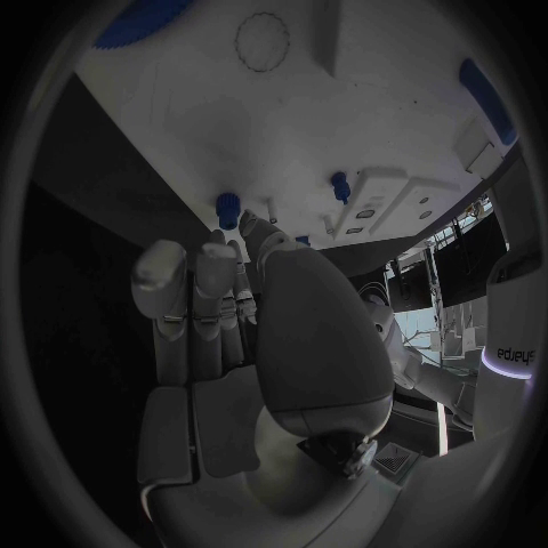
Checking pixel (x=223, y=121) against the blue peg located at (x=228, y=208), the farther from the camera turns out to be the blue peg located at (x=228, y=208).
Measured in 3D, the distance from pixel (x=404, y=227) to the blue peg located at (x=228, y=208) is 27.9 cm.
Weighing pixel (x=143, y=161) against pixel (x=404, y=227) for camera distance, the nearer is pixel (x=143, y=161).
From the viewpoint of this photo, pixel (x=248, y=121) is 7.1 cm away.
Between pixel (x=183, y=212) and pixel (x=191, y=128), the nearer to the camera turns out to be pixel (x=191, y=128).
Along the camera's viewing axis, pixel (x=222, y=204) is 12.0 cm out.
